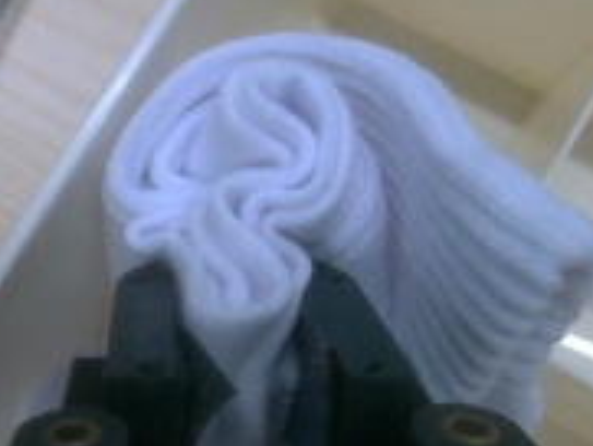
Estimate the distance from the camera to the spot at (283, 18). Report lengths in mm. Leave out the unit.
173

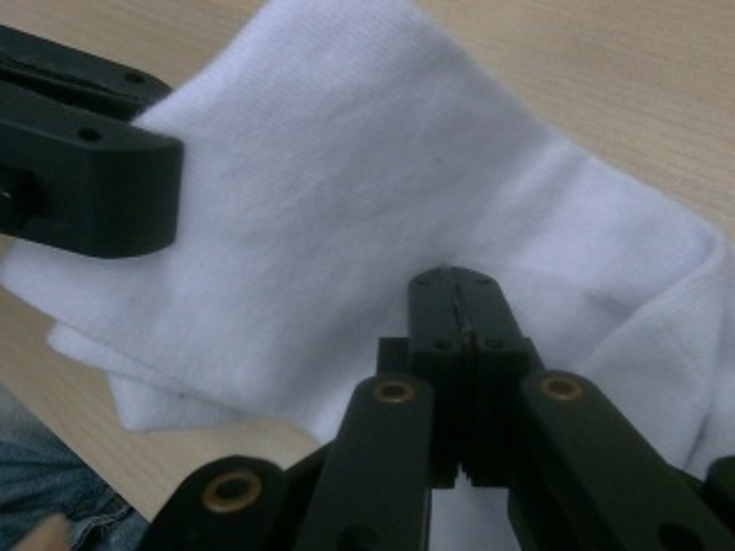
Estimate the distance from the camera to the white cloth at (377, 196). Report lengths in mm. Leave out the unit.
107

